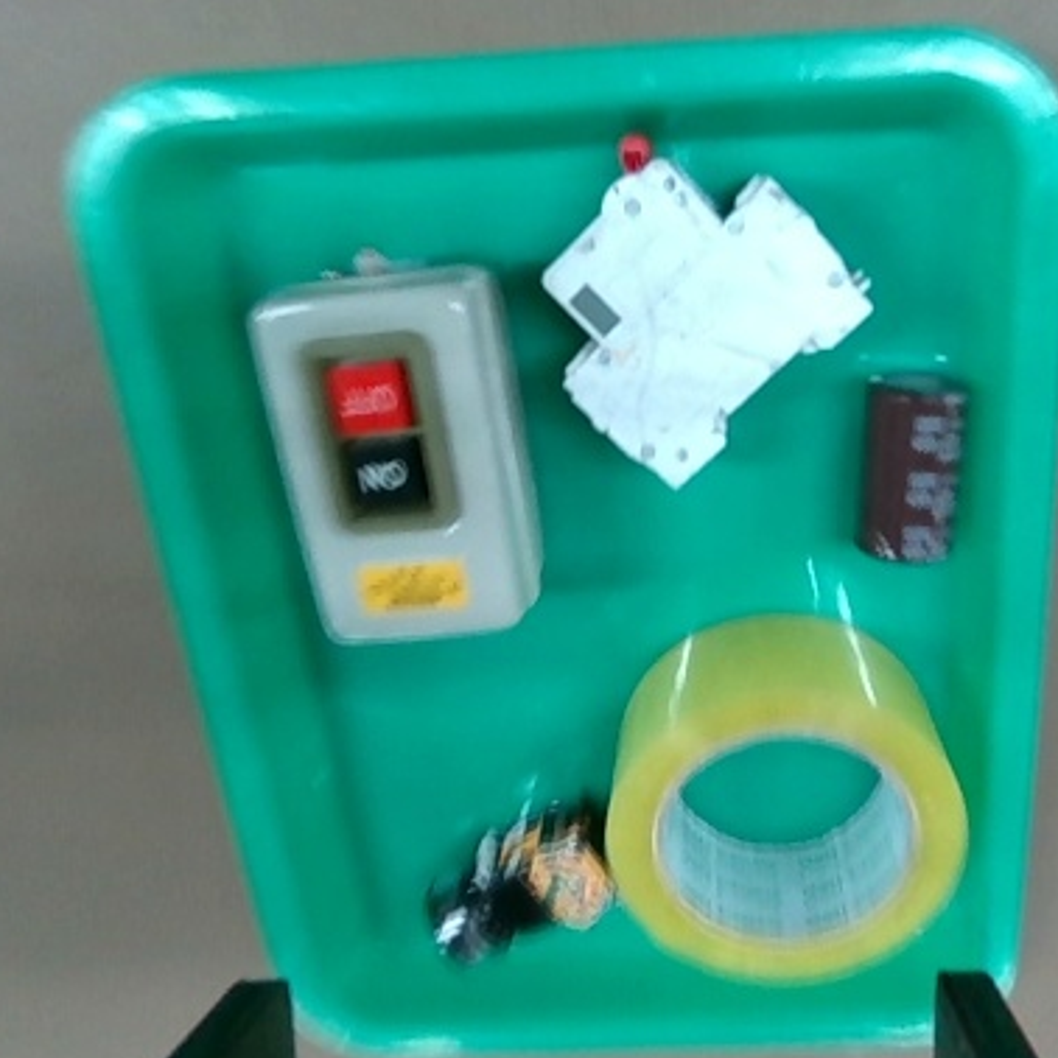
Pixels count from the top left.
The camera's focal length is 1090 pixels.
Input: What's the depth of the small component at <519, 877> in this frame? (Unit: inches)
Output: I'd estimate 14.5 in.
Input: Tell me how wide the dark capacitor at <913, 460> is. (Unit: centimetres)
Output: My estimate is 2.7 cm.
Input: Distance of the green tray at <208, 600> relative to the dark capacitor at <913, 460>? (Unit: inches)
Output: Around 8.4 in.
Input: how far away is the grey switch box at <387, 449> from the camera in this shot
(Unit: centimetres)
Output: Approximately 28.4 cm.
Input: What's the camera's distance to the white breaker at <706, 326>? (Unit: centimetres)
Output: Approximately 28.7 cm.
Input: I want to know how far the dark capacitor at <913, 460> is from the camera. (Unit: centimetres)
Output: 30.6 cm from the camera.
